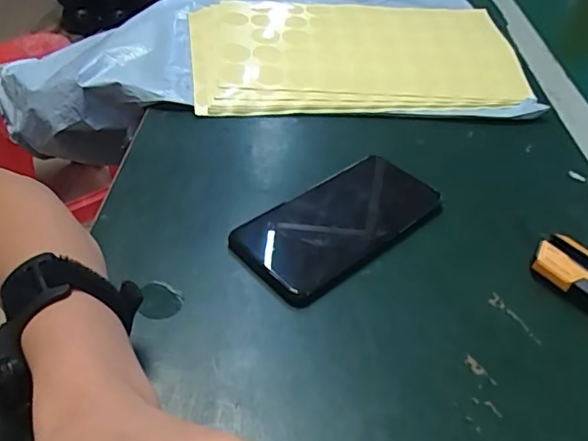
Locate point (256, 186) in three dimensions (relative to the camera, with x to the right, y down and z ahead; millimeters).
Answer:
(-29, -27, 401)

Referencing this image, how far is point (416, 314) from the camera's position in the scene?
1.048 feet

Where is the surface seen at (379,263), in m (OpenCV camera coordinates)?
(0.058, 0.029, 0.351)

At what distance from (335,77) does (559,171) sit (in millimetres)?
218

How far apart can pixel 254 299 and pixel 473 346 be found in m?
0.134

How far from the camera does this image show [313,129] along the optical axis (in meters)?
0.472

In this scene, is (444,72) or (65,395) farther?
(444,72)

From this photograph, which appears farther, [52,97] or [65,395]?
[52,97]

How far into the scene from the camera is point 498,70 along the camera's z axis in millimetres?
545

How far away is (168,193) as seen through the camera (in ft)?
1.252

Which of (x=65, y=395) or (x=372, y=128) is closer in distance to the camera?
(x=65, y=395)

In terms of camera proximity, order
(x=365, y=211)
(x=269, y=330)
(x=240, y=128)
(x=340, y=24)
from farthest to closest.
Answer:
(x=340, y=24)
(x=240, y=128)
(x=365, y=211)
(x=269, y=330)

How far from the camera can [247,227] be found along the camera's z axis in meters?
0.354

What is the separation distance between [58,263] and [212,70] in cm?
31.2

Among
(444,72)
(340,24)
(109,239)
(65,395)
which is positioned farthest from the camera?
(340,24)

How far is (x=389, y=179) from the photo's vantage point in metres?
0.406

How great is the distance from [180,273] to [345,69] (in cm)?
29.6

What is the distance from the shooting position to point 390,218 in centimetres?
37.4

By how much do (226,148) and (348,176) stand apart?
108 mm

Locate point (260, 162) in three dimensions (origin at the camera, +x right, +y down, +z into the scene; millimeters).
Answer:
(-28, -48, 426)

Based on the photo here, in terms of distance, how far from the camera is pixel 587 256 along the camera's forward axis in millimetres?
348

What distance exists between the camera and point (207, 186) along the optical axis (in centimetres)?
39.4
